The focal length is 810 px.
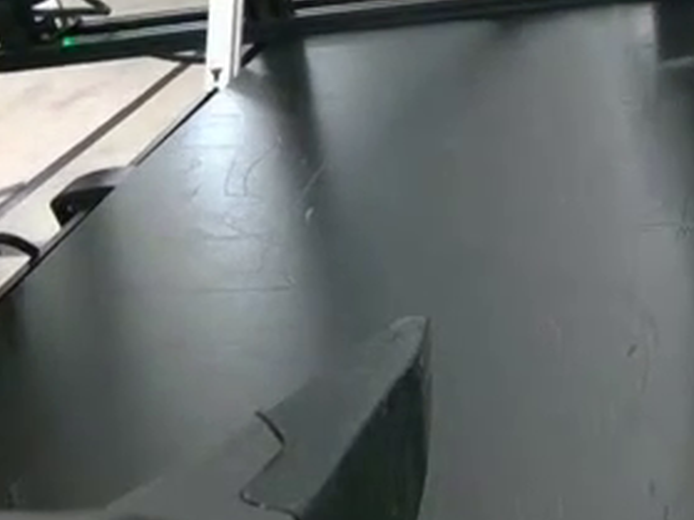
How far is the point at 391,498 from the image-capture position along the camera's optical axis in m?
0.09

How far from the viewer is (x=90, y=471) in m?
0.30

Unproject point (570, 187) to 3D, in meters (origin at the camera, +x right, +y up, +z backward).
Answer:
(0.111, 0.036, -0.388)

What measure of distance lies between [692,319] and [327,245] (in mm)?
179

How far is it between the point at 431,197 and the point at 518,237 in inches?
2.49

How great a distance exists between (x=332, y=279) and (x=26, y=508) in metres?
0.14

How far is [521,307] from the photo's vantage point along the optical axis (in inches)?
12.58

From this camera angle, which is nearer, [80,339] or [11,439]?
[11,439]

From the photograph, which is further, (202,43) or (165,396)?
(202,43)

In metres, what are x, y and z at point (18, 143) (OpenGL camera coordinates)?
(-1.032, 0.384, -2.827)

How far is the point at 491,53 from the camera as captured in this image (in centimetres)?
56.7

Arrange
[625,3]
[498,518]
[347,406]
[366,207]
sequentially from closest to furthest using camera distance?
[347,406] < [498,518] < [366,207] < [625,3]

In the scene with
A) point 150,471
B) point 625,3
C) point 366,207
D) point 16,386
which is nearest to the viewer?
point 150,471

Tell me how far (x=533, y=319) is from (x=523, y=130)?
175mm

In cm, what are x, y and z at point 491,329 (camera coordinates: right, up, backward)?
(5.7, -2.7, -31.4)

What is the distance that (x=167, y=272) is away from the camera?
409 millimetres

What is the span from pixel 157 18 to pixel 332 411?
29.10 inches

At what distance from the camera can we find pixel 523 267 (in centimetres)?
34.2

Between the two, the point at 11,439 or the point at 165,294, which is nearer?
the point at 11,439

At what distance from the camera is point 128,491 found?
29.3 cm

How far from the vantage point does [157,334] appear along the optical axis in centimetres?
36.8

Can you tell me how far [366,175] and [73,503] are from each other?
0.23 metres

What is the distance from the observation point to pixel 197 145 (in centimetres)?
54.1
